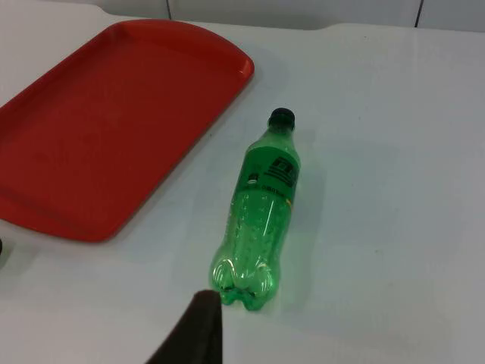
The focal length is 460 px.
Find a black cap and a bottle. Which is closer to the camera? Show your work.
Black cap: pixel (282, 117), depth ≈ 53.1 cm
Bottle: pixel (245, 267), depth ≈ 40.1 cm
Compare the depths: 40.1 < 53.1
Closer to the camera: bottle
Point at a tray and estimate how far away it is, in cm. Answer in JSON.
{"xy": [98, 130], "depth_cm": 58.5}
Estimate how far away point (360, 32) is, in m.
0.710
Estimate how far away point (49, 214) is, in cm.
49.9
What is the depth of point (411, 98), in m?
0.605
